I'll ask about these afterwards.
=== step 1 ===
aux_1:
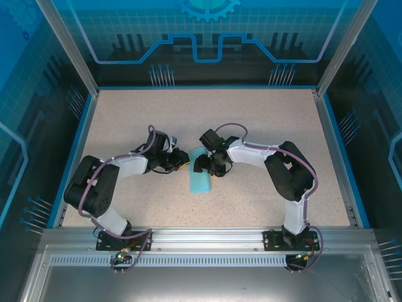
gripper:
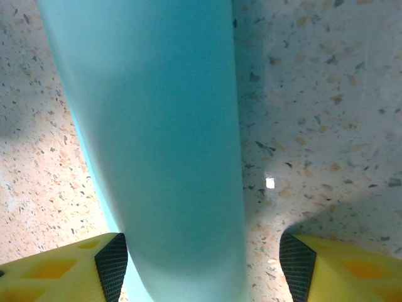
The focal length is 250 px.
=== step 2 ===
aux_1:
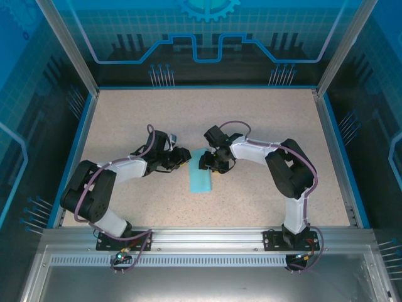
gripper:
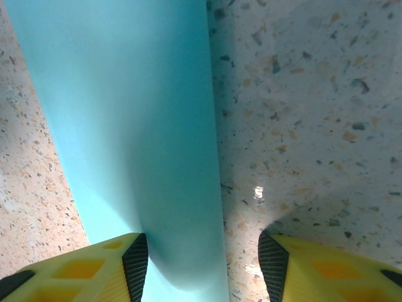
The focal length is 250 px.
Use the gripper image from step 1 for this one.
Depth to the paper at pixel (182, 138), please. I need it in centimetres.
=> 7.0
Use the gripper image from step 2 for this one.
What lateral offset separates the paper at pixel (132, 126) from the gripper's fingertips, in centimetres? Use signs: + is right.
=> -2.4
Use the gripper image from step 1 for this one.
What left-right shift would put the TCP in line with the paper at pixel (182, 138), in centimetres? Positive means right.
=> -0.7
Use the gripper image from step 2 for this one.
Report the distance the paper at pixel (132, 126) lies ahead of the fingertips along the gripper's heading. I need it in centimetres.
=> 0.7
